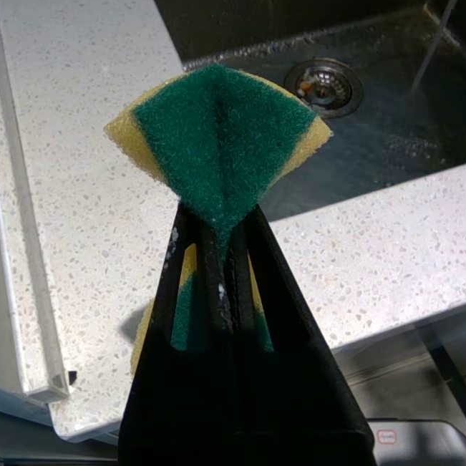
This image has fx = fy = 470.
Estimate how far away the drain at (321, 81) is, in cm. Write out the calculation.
True span ~ 11.6 cm
Edge pixels: (299, 63), (356, 109)
Span in pixels = sqrt((356 - 299)**2 + (109 - 63)**2) = 73 px
Distance from the camera = focal length * true span / span in pixels = 470 * 11.6 / 73 = 74.7 cm
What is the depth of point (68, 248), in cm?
34.6
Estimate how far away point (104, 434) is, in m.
0.309
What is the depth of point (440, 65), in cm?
72.2
